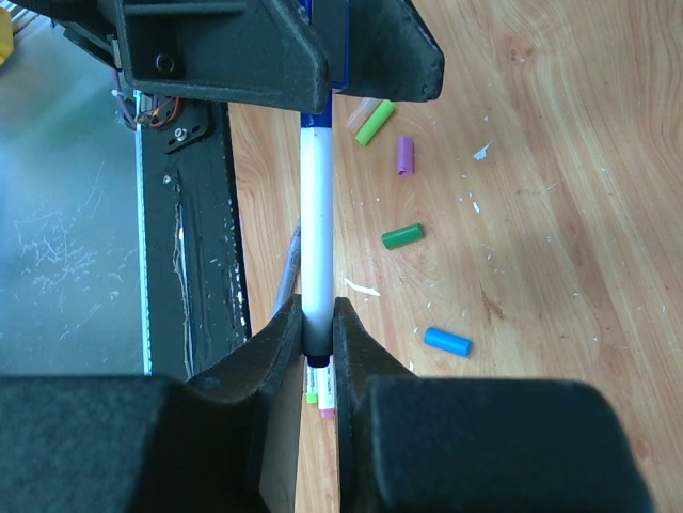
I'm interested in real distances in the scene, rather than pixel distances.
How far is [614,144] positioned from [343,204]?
0.200m

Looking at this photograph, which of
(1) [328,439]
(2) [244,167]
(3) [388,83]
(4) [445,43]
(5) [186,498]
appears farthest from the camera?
(2) [244,167]

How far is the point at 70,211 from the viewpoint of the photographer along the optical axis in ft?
1.731

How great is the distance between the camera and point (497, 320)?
0.283m

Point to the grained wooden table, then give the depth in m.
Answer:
(555, 160), 0.288 m

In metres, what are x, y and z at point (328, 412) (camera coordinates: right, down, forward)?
(-0.008, 0.120, 0.316)

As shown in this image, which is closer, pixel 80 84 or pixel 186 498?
pixel 186 498

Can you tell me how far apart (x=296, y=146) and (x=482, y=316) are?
0.226 meters

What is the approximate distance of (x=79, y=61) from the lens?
23.44 inches

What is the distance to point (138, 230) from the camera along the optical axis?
0.461m

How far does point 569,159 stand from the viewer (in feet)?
0.931

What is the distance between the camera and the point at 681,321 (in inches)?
9.44

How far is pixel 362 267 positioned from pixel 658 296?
195 millimetres

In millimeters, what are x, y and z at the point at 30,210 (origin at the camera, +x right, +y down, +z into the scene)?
(-428, -61, 571)

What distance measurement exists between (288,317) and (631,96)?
289 mm

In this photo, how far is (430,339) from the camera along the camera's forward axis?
11.45 inches

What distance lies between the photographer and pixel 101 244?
19.10 inches

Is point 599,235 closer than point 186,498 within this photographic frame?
No
